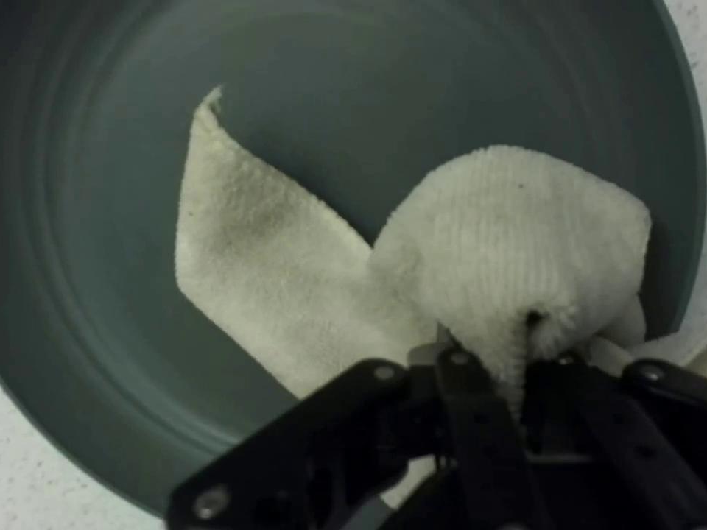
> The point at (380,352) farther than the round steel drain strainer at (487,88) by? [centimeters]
I don't see the round steel drain strainer anywhere in the frame.
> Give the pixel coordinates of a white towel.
(448,258)
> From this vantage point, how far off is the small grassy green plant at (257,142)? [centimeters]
I don't see the small grassy green plant anywhere in the frame.
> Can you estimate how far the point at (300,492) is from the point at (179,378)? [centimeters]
14.7 cm
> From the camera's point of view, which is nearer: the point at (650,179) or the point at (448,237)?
the point at (448,237)
